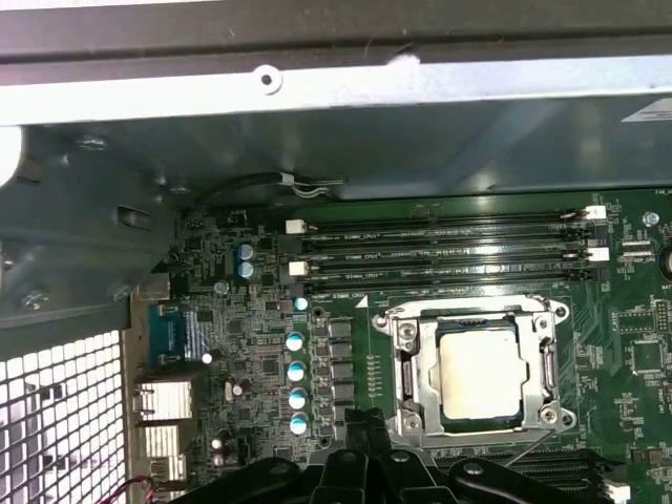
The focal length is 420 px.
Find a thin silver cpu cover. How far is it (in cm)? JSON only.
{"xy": [467, 307], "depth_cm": 21.3}
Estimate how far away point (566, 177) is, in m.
0.194
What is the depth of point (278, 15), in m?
0.067
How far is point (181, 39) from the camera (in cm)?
6.7
